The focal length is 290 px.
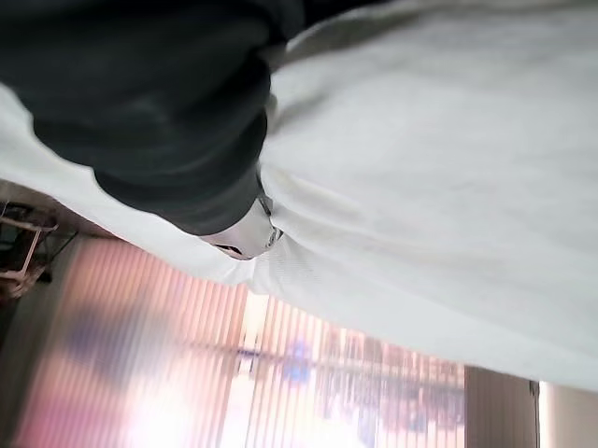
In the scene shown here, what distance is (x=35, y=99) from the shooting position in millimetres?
101

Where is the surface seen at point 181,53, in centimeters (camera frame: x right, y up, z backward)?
(-3.3, 5.9, -9.4)

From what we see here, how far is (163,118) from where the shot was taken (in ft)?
0.346

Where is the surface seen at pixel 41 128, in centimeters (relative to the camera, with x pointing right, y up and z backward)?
(-9.6, 4.3, -11.6)

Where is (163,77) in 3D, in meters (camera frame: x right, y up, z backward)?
(-0.039, 0.052, -0.096)

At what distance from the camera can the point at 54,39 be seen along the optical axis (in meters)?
0.081

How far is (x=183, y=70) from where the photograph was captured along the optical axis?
0.098 metres

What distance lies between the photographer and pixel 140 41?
8.6cm

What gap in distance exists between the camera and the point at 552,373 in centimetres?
20.6

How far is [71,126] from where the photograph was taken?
11.3 centimetres

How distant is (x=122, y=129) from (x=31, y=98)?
0.030 metres

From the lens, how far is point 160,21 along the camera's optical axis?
0.086 m

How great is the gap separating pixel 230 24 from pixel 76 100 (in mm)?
58

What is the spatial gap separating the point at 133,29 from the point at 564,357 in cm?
28.2

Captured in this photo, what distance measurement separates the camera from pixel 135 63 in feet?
0.295
